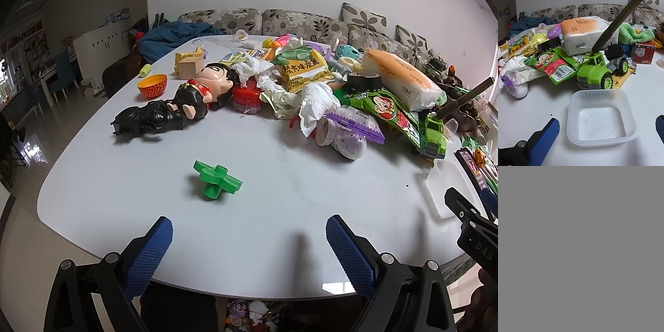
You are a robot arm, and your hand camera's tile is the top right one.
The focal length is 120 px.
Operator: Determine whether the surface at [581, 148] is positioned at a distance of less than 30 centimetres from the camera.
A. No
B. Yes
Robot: B
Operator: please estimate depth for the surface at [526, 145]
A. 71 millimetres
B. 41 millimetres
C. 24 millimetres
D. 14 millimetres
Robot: A
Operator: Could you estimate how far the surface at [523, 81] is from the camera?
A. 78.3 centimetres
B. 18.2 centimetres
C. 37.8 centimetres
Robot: B
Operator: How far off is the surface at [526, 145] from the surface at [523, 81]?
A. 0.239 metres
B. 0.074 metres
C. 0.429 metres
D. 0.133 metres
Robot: D
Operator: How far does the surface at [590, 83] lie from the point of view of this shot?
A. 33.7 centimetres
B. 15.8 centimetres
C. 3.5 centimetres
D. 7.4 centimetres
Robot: B
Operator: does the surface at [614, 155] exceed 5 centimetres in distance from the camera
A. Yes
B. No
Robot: A
